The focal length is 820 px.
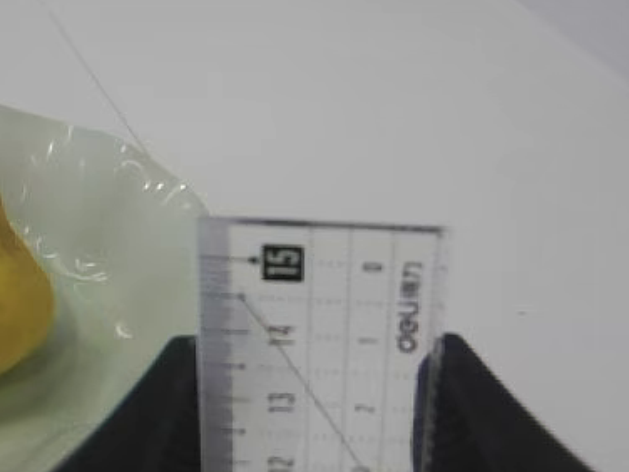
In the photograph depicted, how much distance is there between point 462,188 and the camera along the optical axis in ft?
2.02

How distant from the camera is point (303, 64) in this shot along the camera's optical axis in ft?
2.30

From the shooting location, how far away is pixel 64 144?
1.396 ft

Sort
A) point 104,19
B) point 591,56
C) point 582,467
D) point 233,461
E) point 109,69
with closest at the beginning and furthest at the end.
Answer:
point 582,467 → point 233,461 → point 109,69 → point 104,19 → point 591,56

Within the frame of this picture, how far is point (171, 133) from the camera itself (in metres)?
0.56

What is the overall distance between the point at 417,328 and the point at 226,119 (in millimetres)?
507

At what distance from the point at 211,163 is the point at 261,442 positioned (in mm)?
446

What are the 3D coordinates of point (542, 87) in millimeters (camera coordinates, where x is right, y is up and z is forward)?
(230, 149, 818)

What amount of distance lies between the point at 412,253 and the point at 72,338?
0.32 metres

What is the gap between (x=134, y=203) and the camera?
422 millimetres

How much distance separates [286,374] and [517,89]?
740 mm

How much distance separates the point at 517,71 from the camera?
835 millimetres

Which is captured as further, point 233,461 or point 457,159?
point 457,159

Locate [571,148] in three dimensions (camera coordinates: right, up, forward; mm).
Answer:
(228, 78, 726)

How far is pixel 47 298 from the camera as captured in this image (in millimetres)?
350

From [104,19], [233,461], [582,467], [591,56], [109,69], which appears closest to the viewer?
[582,467]

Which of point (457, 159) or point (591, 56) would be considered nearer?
point (457, 159)

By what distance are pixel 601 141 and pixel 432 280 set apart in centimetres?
71.3

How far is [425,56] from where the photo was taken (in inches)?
31.34

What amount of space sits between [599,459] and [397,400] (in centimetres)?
37.3

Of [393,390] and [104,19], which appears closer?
[393,390]

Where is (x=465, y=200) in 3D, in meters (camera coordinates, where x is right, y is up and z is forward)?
(0.112, 0.027, 0.603)

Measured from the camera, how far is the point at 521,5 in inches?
40.13
